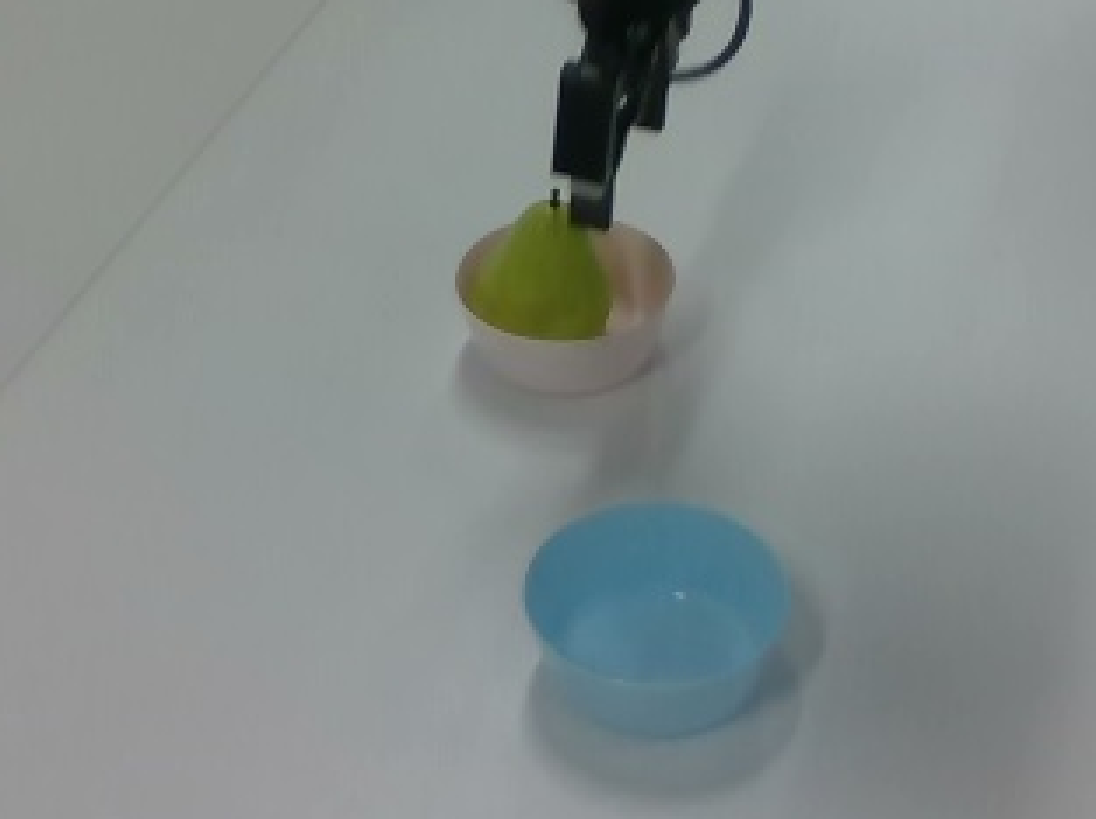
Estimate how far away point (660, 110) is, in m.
1.119
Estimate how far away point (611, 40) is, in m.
1.005
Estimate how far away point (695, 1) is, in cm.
100.3
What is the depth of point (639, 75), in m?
1.024
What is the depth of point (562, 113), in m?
0.999
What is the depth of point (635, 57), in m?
1.020
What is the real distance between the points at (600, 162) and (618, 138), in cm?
2.6
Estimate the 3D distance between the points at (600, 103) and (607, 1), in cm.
4.8
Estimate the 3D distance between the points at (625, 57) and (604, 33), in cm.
1.5
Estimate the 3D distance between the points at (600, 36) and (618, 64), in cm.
1.6
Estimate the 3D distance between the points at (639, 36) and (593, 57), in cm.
3.1
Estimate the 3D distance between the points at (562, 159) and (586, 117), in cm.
2.7
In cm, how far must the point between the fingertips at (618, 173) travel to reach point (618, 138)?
7.4
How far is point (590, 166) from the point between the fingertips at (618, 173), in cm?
8.9
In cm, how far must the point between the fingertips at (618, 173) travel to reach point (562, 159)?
9.2
